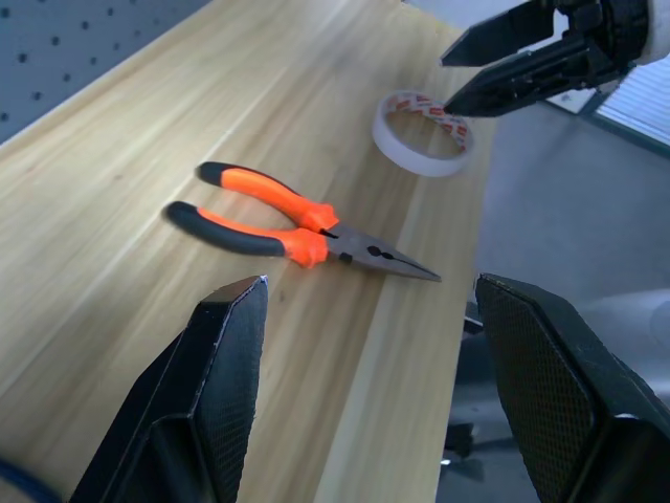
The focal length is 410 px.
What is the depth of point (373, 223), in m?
0.28
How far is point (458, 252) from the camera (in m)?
0.29
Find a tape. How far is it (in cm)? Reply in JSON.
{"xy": [420, 162], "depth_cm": 32.1}
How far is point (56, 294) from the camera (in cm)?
20.8
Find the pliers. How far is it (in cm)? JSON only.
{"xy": [321, 236], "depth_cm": 24.6}
